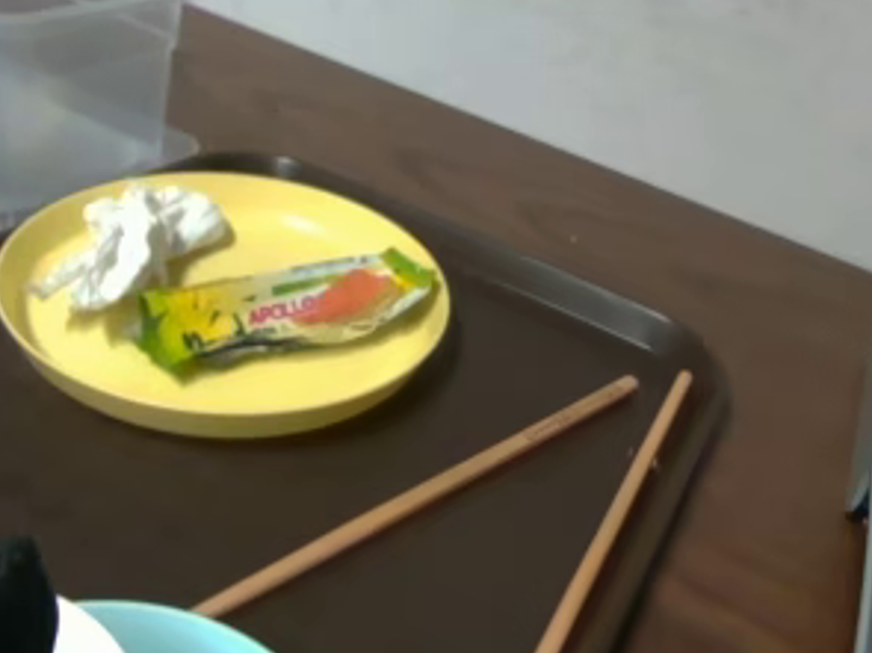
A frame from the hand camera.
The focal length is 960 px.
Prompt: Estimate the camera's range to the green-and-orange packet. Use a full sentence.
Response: The scene depth at the green-and-orange packet is 42.0 centimetres.

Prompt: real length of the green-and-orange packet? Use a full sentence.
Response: The longest side of the green-and-orange packet is approximately 12.7 centimetres.

